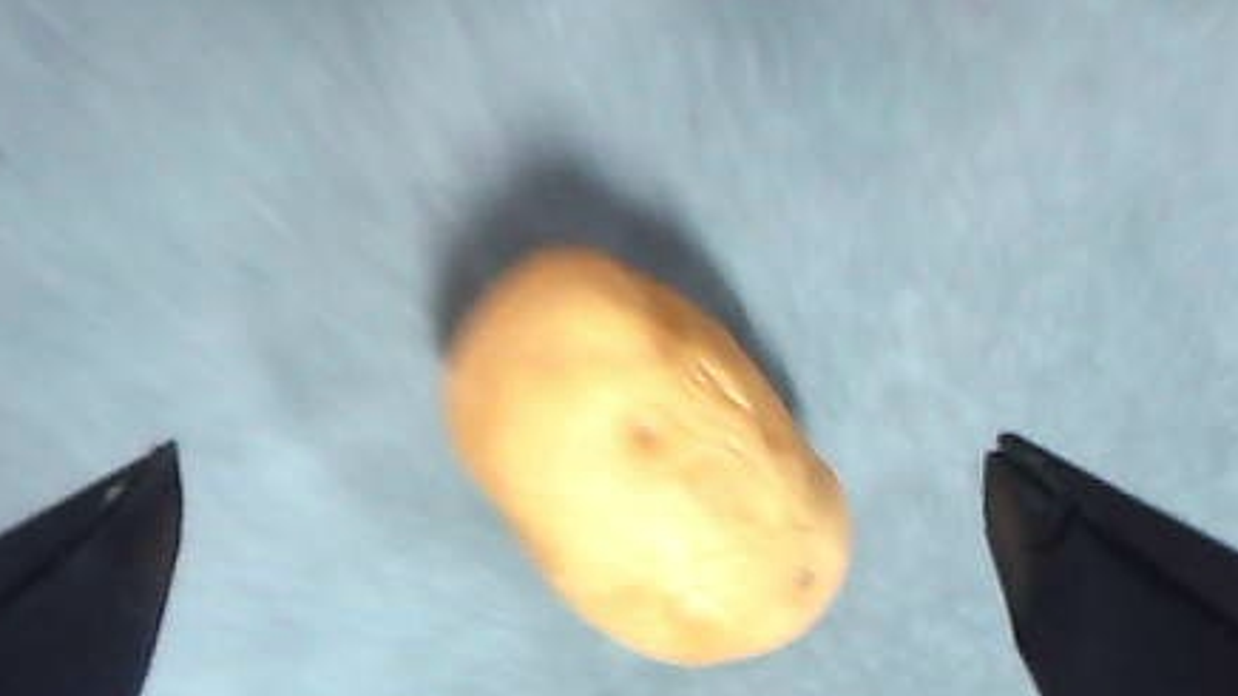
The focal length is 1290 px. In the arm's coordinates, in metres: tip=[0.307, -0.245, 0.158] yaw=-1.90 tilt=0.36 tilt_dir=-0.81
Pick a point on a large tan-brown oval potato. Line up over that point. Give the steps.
Large tan-brown oval potato: pixel (645, 455)
Going straight down, the gripper lands at: (488, 343)
Offset right in the picture ≈ 0.027 m
Offset up in the picture ≈ -0.020 m
Picture right, in the arm's axes = (cos(yaw), sin(yaw)) = (cos(-1.90), sin(-1.90)) = (-0.323, -0.946)
Picture up, in the arm's axes = (-sin(yaw), cos(yaw)) = (0.946, -0.323)
Move = offset right × picture right + offset up × picture up = 0.027 × (-0.323, -0.946) + (-0.020) × (0.946, -0.323) = (-0.028, -0.019) m
Goal = tip + move = (0.307, -0.245) + (-0.028, -0.019) = (0.279, -0.264) m
Distance to move = √((-0.028)² + (-0.019)²) = 0.034 m
Lined up already (within 0.02 m)? 0.034 ≥ 0.02, so no
